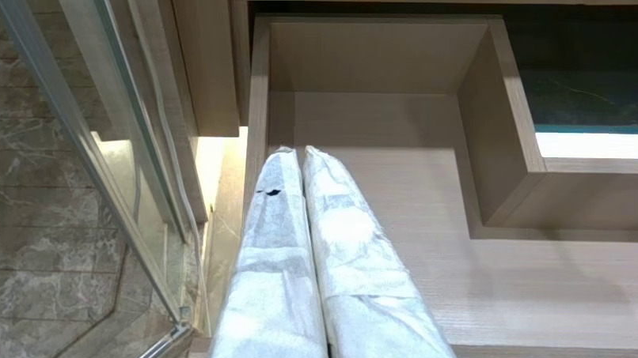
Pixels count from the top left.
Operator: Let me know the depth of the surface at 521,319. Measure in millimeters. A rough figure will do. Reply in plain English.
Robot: Approximately 541 mm.
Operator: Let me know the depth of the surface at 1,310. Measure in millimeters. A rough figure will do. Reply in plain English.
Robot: Approximately 679 mm.
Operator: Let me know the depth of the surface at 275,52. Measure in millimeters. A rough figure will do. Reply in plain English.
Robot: Approximately 604 mm.
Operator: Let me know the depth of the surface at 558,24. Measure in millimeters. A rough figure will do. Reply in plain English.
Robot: Approximately 817 mm.
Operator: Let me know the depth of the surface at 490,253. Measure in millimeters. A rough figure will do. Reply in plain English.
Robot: Approximately 576 mm.
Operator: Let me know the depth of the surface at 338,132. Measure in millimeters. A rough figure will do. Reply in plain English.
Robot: Approximately 638 mm.
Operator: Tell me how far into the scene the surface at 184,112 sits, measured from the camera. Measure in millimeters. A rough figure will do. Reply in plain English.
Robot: Close to 590 mm.
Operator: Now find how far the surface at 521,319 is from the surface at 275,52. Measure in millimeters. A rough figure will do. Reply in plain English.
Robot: roughly 388 mm
